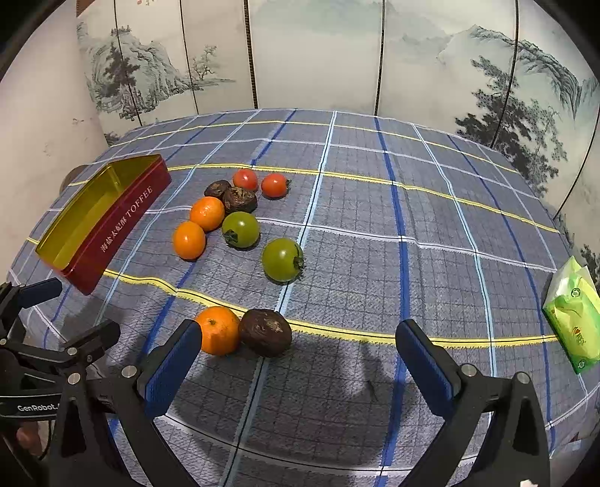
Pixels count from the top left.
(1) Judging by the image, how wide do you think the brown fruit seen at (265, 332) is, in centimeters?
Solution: 3.6 cm
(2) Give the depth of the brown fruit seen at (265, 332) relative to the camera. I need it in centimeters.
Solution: 14.8 cm
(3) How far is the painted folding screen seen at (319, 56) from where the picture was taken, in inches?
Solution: 24.1 in
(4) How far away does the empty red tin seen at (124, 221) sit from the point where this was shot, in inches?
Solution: 9.5 in
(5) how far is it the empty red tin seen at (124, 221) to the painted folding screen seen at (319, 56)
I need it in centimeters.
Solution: 83.6 cm
